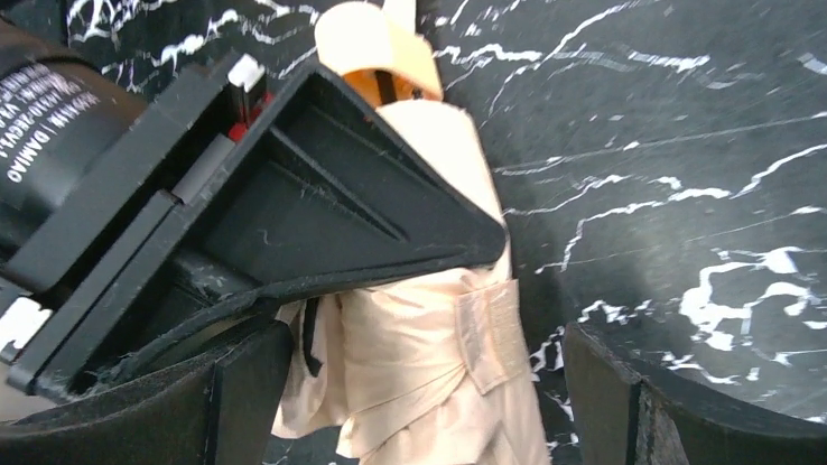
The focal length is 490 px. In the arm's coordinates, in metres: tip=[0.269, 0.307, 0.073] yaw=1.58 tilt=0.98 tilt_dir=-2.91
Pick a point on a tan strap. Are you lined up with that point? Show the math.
Tan strap: at (495, 352)
Going straight down, the gripper lands at: (423, 331)
Offset right in the picture ≈ 0.022 m
Offset up in the picture ≈ -0.007 m
Picture right, in the arm's axes = (cos(yaw), sin(yaw)) = (cos(1.58), sin(1.58)) = (-0.009, 1.000)
Picture up, in the arm's axes = (-sin(yaw), cos(yaw)) = (-1.000, -0.009)
Move = offset right · picture right + offset up · picture up = 0.022 · (-0.009, 1.000) + (-0.007) · (-1.000, -0.009) = (0.007, 0.022) m
Goal = tip + move = (0.269, 0.307) + (0.007, 0.022) = (0.276, 0.329) m
Distance to move = √(0.007² + 0.022²) = 0.023 m
Lined up (within 0.02 m)? 0.023 ≥ 0.02, so no
